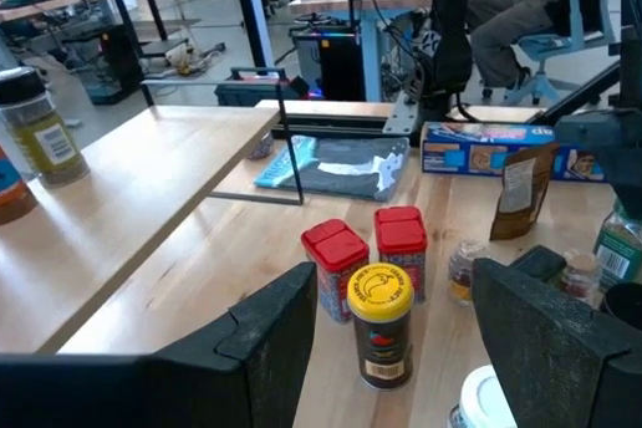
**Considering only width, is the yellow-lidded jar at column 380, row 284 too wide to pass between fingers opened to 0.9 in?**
Yes

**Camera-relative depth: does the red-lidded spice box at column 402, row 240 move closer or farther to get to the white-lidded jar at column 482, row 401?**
Closer

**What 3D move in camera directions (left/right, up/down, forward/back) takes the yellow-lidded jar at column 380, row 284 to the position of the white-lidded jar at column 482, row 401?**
2.1 in right, 2.1 in down, 3.0 in back

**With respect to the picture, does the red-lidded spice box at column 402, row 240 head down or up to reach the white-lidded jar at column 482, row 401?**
Down

